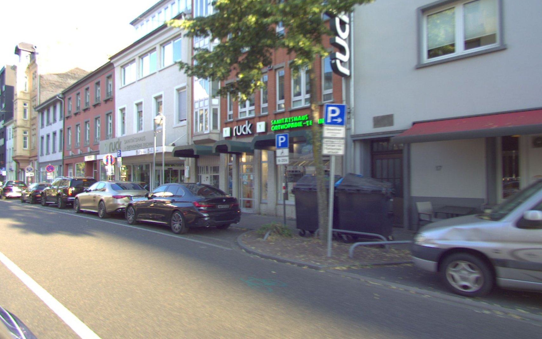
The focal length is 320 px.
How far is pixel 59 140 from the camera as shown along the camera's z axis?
31.7 metres

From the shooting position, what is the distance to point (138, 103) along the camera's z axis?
2053 centimetres

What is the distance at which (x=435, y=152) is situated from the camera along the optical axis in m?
8.70

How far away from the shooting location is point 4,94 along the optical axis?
50.8 m

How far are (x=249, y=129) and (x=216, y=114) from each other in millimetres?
4216

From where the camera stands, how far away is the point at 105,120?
78.7ft

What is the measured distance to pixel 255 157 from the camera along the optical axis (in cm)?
1314

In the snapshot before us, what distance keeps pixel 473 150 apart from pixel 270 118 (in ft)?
23.2

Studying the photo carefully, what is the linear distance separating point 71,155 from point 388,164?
28.9 m

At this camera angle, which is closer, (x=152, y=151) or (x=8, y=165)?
(x=152, y=151)

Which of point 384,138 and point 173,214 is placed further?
point 384,138

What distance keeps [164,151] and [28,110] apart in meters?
36.5

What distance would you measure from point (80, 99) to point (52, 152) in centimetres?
914

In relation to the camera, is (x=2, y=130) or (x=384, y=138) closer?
(x=384, y=138)

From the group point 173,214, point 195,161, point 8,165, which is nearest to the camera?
point 173,214

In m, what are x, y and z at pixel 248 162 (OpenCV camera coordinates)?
(-1.10, -0.34, 15.61)

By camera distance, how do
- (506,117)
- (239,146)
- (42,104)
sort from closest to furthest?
1. (506,117)
2. (239,146)
3. (42,104)

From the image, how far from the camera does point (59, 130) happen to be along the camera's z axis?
31.8 metres

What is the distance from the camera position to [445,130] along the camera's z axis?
682 cm

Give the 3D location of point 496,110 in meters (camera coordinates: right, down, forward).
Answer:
(5.47, -1.39, 7.72)

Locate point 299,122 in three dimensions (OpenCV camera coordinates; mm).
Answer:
(1034, -1682, 11579)

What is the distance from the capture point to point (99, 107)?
24.9m

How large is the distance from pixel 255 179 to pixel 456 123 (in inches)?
302
